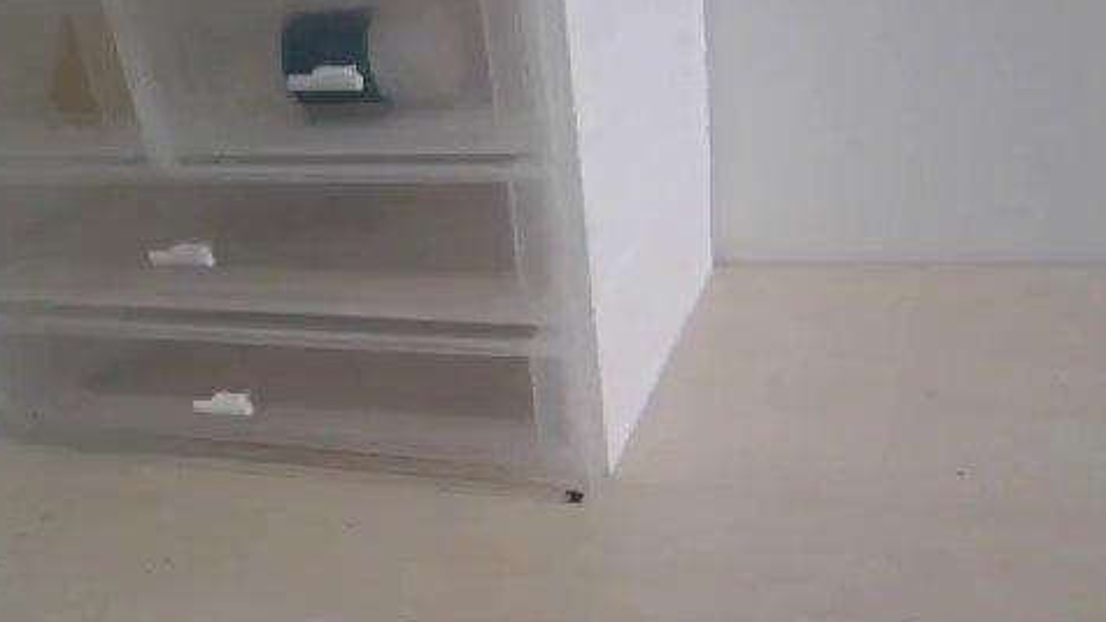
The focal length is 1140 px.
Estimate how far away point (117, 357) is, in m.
0.56
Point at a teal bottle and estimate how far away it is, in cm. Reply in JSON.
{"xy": [327, 50], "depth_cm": 44.6}
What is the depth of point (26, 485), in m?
0.56
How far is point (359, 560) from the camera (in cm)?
48.2
